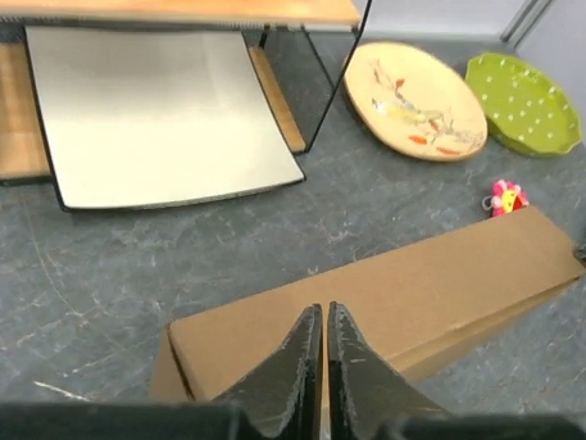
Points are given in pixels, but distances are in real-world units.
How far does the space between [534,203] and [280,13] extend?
416mm

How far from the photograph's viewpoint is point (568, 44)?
2.560 feet

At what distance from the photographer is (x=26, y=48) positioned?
0.48 metres

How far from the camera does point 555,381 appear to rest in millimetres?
483

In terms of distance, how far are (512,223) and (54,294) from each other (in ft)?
1.12

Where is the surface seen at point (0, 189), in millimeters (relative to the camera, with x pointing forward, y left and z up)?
(435, 242, 25)

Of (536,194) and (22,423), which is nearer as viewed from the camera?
(22,423)

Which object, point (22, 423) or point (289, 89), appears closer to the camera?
point (22, 423)

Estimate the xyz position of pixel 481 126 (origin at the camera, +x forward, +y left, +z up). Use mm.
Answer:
(642, -244, 121)

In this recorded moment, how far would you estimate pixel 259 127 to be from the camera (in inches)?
20.35

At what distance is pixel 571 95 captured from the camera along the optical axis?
2.567ft

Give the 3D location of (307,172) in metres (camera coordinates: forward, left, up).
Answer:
(0.543, -0.016, 0.050)

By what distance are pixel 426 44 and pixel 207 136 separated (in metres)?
0.44

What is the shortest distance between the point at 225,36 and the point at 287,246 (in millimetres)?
248

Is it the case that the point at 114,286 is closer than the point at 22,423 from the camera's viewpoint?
No

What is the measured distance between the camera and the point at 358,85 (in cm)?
62.6

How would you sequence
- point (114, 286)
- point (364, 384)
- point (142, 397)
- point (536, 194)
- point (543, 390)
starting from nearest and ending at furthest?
1. point (364, 384)
2. point (142, 397)
3. point (114, 286)
4. point (543, 390)
5. point (536, 194)

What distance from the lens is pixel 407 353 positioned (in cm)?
23.5

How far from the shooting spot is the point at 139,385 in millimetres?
377

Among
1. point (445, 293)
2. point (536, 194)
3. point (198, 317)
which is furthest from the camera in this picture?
point (536, 194)

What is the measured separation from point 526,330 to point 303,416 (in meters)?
0.51

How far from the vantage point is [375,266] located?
0.27 m

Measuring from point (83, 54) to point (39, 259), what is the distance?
0.21 metres
